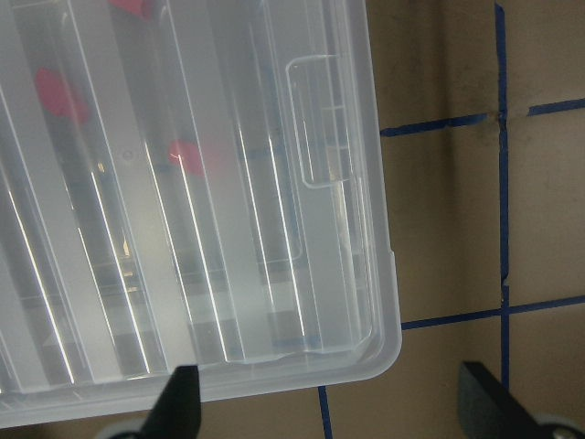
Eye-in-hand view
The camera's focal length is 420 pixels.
| distance from the spot at (535,270) to the spot at (539,82) (centimetres) | 22 |
| range the spot at (454,101) to the spot at (420,207) (centimetres) | 12 |
| distance camera to the spot at (535,270) (centimetres) | 51 |
| the spot at (494,230) distance from viewpoint (centimetres) | 50 |
| the spot at (436,290) depth estimate (centimetres) | 52 |
| depth at the spot at (475,308) (centimetres) | 52 |
